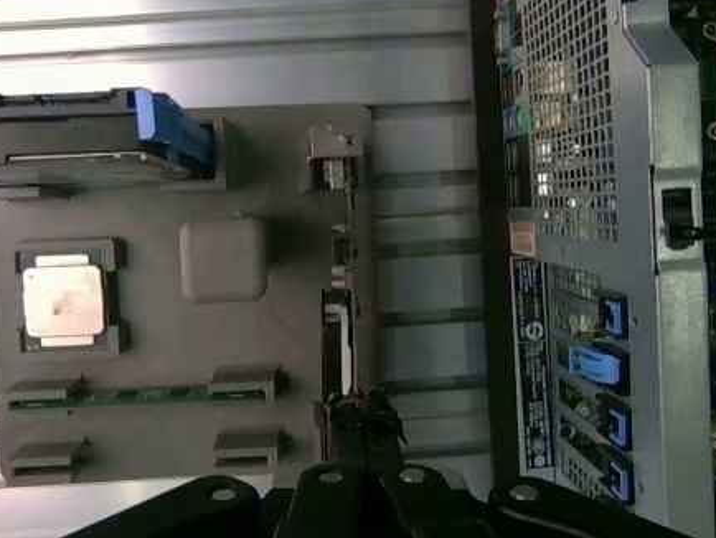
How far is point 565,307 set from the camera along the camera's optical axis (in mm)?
340

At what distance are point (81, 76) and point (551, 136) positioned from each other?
257 millimetres

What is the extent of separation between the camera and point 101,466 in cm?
36.9

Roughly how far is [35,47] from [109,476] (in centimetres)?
24.8

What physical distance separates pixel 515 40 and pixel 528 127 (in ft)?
0.153

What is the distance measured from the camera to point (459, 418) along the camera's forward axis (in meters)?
0.389

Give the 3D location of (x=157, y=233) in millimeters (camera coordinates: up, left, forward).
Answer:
(20, 113, 360)

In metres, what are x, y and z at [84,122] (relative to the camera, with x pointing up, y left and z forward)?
(0.048, 0.090, 0.208)

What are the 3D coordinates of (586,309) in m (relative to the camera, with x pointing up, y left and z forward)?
(-0.017, -0.099, 0.288)

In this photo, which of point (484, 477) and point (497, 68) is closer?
point (497, 68)

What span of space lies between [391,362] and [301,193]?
111 millimetres

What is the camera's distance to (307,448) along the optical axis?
37.5 centimetres

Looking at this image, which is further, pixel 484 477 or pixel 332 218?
pixel 484 477

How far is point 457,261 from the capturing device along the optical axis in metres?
0.381

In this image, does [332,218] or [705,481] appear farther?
[332,218]

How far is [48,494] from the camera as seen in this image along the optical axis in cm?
37.6

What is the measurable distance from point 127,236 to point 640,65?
0.271 metres

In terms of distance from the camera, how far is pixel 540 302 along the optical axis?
1.200 ft

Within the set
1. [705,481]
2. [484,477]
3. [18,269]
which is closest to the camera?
[705,481]

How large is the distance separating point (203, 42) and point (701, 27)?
27.8 centimetres

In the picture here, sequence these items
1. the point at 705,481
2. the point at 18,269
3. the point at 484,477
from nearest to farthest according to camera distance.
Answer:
the point at 705,481, the point at 18,269, the point at 484,477

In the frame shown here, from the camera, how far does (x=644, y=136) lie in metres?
0.212

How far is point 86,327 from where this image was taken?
1.134 ft
